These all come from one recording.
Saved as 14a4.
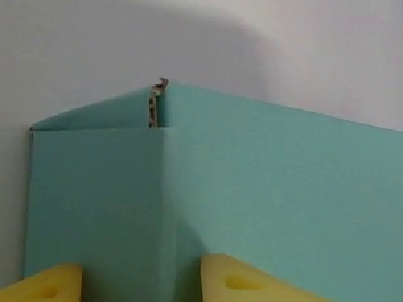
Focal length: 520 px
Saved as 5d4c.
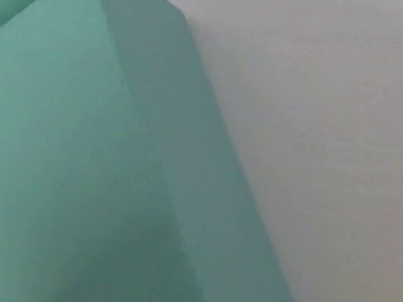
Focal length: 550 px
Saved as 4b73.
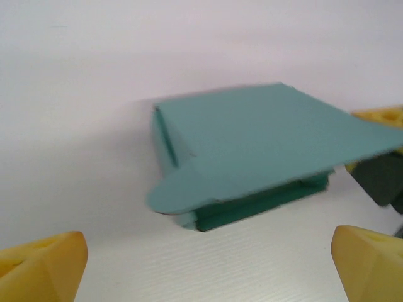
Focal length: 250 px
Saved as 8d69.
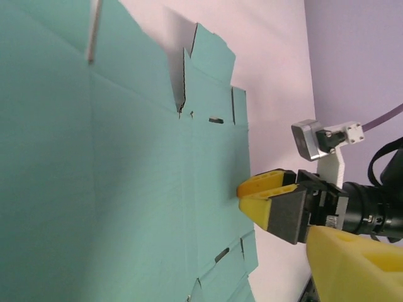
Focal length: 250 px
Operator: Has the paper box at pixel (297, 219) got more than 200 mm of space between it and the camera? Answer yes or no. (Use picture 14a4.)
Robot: No.
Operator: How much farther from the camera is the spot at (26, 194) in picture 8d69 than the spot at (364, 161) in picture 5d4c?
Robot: 35 mm.
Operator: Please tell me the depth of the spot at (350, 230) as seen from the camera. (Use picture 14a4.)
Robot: 144 mm.
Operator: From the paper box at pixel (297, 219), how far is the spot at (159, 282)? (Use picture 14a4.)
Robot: 50 mm.
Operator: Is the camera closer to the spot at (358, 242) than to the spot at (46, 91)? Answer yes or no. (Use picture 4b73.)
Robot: Yes.
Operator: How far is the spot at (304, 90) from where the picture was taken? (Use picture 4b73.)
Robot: 329 mm.
